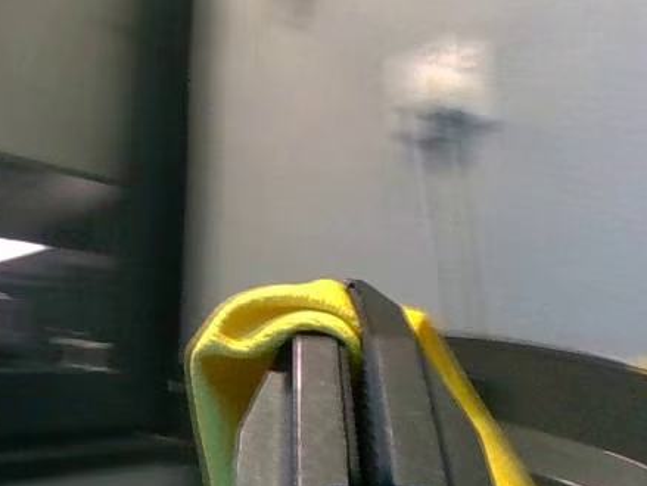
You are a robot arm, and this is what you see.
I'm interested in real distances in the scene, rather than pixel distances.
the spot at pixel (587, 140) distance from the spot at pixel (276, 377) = 48 centimeters
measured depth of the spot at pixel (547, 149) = 51 centimeters
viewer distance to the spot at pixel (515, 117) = 53 centimeters
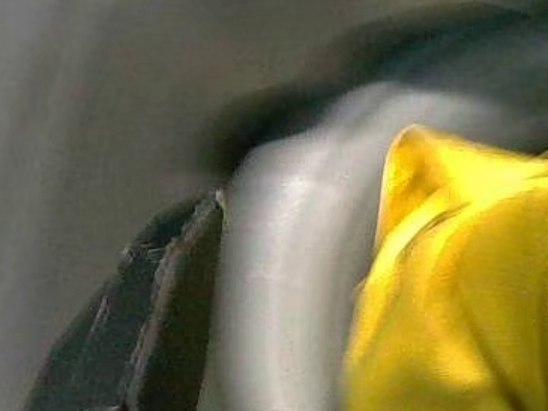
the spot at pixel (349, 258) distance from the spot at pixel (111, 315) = 24 centimeters
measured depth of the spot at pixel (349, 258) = 31 centimeters
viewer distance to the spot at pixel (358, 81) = 31 centimeters
